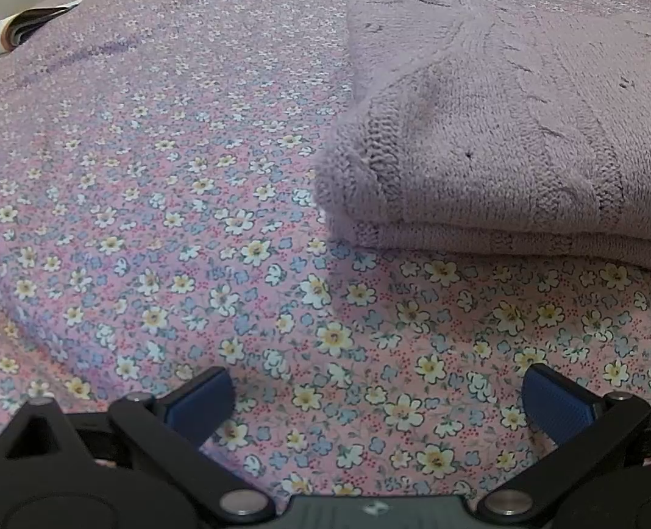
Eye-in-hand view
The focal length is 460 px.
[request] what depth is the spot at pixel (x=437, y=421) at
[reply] 11.7 centimeters
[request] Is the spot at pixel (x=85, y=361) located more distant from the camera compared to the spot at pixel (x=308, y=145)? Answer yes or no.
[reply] No
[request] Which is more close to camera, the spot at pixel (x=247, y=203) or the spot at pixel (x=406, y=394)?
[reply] The spot at pixel (x=406, y=394)
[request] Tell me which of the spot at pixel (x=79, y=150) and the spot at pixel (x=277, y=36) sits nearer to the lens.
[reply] The spot at pixel (x=79, y=150)
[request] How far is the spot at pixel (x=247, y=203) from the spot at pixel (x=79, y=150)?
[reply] 12.0 centimeters
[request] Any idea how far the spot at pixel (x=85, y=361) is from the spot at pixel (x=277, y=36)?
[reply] 24.4 centimeters
